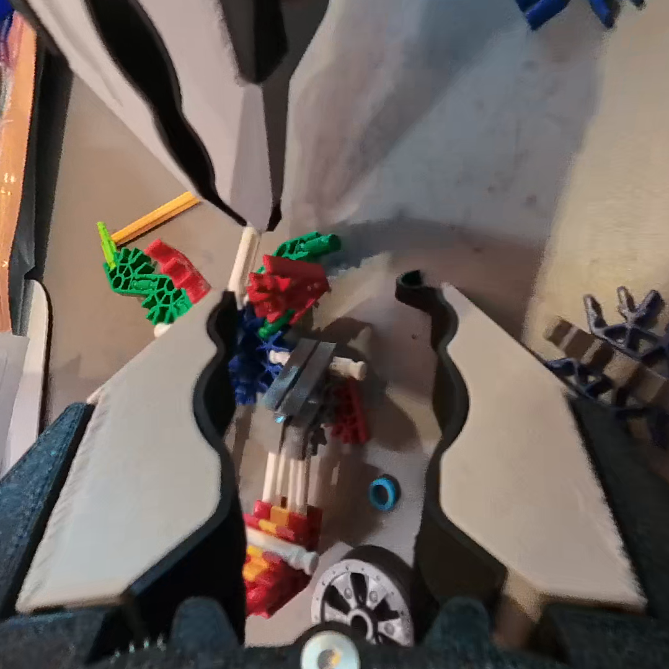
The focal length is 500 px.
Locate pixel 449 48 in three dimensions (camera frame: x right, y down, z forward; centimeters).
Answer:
(3.7, -9.1, 15.9)

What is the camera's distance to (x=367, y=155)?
17.5 centimetres

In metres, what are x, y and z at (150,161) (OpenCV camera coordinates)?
(-0.093, -0.088, 0.256)

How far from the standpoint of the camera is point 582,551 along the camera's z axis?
65 mm

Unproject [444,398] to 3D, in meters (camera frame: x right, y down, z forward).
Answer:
(0.023, 0.013, 0.102)

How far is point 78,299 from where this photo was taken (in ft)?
0.944

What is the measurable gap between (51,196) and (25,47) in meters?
0.087

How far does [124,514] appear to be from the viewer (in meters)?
0.071

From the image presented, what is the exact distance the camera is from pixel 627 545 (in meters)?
0.066

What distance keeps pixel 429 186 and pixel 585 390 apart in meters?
0.078

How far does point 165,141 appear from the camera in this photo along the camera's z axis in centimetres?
13.7

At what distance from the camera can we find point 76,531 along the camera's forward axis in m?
0.069

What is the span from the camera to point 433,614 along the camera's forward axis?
0.143 meters

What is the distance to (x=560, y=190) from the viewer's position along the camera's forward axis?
13.5cm
